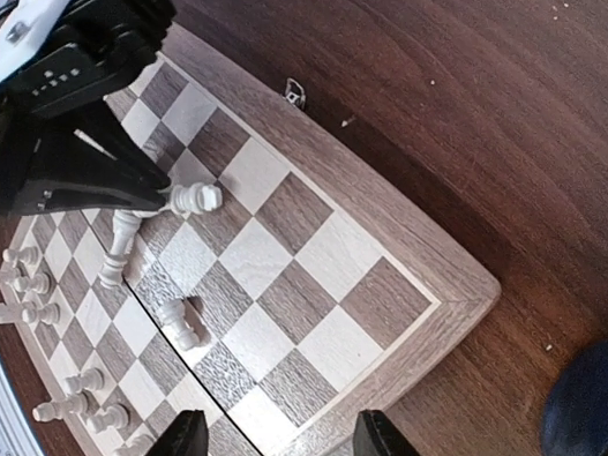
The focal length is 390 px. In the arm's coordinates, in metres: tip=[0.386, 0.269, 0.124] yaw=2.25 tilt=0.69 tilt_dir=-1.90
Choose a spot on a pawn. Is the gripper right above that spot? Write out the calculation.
Pawn: pixel (115, 416)
Spot straight below the gripper: (356, 366)
Gap right in the image ≈ -0.151 m
Gap up in the image ≈ -0.047 m
Image right, in the arm's axes = (cos(yaw), sin(yaw)) = (cos(2.25), sin(2.25)) = (-0.628, 0.778)
Image up, in the arm's axes = (-sin(yaw), cos(yaw)) = (-0.778, -0.628)
Move = gap right * image right + gap up * image up = -0.151 * (-0.628, 0.778) + (-0.047) * (-0.778, -0.628) = (0.131, -0.088) m
Target = tip + move = (0.386, 0.269) + (0.131, -0.088) = (0.517, 0.181) m
Distance to move = sqrt(0.131^2 + (-0.088)^2) = 0.158 m
Lined up (within 0.02 m)? 0.158 >= 0.02, so no
